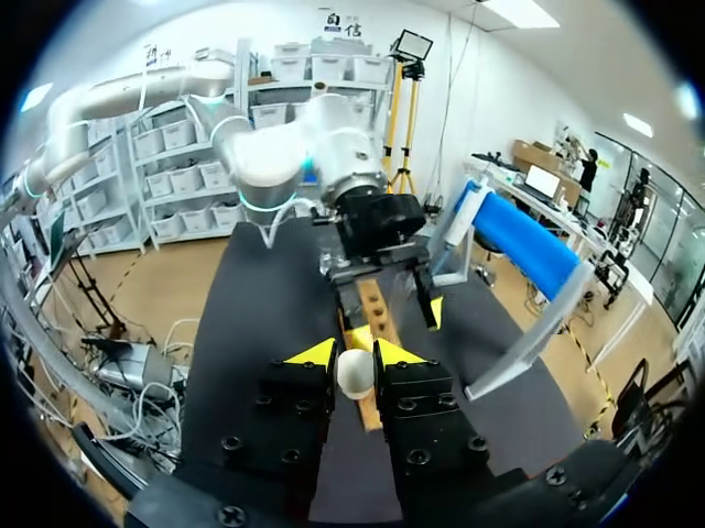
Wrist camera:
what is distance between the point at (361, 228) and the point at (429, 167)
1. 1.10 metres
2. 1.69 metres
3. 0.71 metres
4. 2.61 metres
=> 4
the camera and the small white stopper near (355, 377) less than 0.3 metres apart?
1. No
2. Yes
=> 2
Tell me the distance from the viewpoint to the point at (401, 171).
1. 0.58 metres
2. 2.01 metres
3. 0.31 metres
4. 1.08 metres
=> 2
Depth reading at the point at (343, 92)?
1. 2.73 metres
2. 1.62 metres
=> 2
